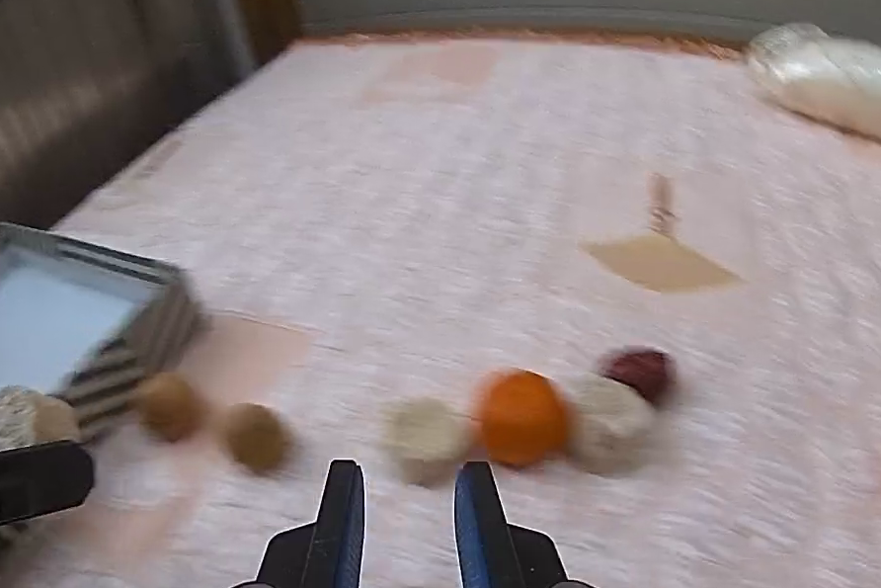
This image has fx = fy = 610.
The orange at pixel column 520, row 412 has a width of 30 mm.
